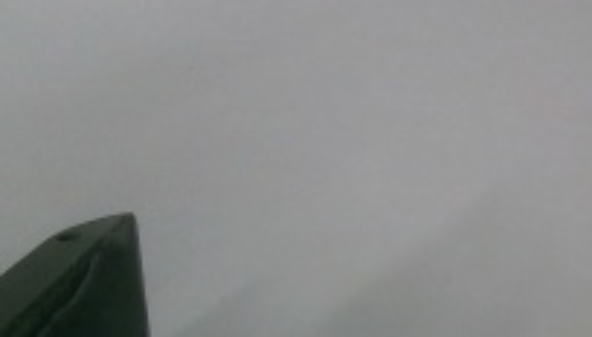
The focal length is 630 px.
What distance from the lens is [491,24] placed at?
183mm

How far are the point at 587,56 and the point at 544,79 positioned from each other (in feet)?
0.07

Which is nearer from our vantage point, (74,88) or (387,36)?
(74,88)

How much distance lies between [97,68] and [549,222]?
0.11m

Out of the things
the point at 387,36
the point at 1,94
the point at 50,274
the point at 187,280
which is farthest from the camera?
the point at 387,36

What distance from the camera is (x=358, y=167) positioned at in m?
0.15

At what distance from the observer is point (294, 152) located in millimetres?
148

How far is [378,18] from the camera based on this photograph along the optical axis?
0.585 ft

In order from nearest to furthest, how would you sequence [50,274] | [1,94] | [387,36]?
[50,274]
[1,94]
[387,36]

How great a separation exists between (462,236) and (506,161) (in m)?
0.03

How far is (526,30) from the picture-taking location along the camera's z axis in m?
0.18

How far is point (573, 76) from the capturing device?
0.17m

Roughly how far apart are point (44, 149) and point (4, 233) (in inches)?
0.84

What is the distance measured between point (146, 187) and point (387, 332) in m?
0.06

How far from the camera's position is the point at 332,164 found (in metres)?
0.15

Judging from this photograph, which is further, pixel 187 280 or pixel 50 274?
pixel 187 280

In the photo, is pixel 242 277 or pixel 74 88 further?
pixel 74 88

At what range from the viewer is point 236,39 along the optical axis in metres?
0.17

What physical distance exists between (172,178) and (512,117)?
0.290ft

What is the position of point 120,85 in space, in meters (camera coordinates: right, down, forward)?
(-0.041, -0.019, 0.154)

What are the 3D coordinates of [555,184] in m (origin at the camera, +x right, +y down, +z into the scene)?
(0.065, 0.004, 0.152)

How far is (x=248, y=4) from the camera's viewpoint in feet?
0.58

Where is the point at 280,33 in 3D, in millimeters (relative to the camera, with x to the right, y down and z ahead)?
(-4, -36, 171)
